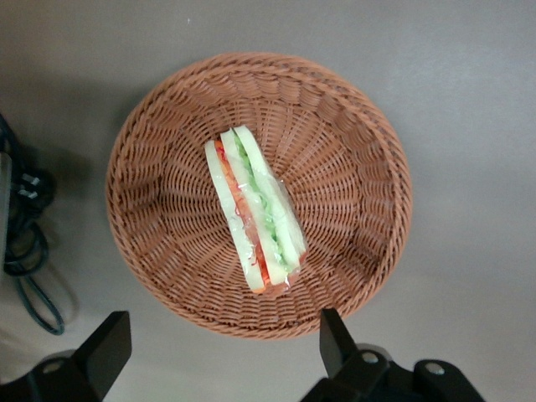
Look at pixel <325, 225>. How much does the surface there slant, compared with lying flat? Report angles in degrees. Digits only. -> 4
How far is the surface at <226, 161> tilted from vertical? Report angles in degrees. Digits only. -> 49
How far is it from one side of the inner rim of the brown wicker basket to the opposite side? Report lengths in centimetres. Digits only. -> 27.3
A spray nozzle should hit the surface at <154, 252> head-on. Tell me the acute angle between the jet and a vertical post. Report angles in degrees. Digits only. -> 59
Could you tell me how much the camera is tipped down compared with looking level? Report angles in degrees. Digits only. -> 70
